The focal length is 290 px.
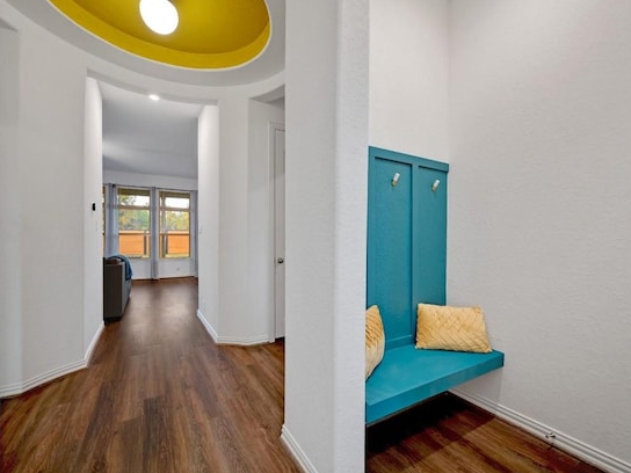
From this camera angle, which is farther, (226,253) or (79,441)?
(226,253)

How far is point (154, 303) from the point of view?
5.15 metres

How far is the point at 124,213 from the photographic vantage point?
7.66 metres

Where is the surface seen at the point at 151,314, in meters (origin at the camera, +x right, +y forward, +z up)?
(-2.41, 4.38, -1.16)

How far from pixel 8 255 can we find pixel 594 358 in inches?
147

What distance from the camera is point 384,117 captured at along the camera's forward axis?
6.25ft

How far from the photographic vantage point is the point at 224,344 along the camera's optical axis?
3132mm

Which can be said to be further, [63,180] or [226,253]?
[226,253]

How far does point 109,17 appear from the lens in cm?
242

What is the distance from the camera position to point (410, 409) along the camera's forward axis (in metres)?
1.97

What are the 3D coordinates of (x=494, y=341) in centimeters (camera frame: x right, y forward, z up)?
(121, 189, -71)

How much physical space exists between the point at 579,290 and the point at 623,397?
53 centimetres

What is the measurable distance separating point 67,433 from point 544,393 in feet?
9.20

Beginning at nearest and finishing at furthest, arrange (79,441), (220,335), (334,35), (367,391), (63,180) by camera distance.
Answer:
1. (334,35)
2. (367,391)
3. (79,441)
4. (63,180)
5. (220,335)

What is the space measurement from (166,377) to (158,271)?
6223mm

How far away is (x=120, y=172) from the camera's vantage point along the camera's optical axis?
748 centimetres

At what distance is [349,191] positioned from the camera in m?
1.19

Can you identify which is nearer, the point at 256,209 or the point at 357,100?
the point at 357,100

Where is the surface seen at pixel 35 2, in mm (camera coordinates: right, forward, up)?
(-1899, 2046, 1592)

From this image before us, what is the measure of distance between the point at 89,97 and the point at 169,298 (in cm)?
375

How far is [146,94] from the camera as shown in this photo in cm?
303

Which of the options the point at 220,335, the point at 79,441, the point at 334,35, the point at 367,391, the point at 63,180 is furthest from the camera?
the point at 220,335

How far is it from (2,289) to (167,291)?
4.31 meters
